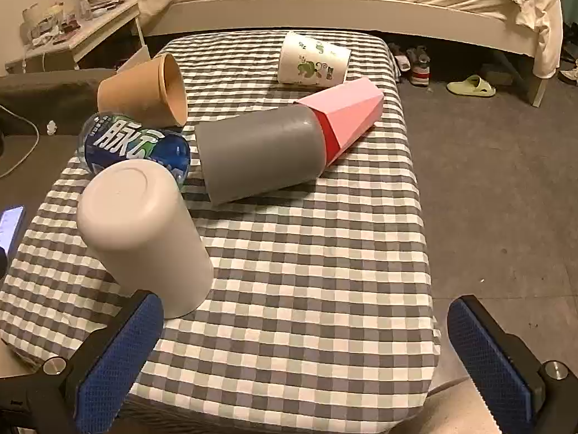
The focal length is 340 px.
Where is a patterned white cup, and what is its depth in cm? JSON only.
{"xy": [313, 64], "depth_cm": 38.6}
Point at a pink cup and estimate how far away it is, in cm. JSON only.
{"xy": [349, 114], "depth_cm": 30.4}
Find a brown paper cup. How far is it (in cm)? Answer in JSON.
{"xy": [144, 98], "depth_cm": 32.0}
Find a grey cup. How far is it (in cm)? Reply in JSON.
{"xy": [260, 159], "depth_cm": 26.5}
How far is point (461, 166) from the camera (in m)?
1.06
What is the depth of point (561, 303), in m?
0.71
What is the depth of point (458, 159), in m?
1.08
